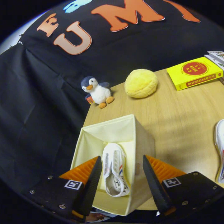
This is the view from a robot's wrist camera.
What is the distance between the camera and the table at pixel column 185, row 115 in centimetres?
29.2 cm.

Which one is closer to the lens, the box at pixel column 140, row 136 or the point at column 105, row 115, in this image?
The box at pixel column 140, row 136.

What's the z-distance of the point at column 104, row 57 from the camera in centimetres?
61.2 cm.

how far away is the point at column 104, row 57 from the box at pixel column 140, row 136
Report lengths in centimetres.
64.9 cm.

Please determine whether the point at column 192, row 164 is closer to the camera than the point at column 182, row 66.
Yes.

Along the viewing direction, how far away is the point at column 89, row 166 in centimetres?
11.4 cm.

